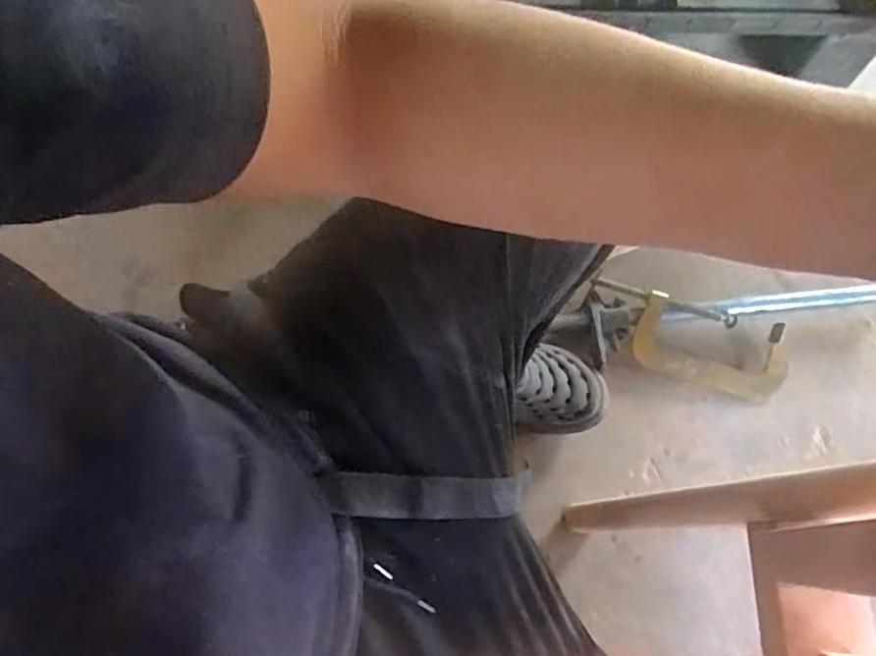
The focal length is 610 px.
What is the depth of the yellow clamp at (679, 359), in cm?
82.5
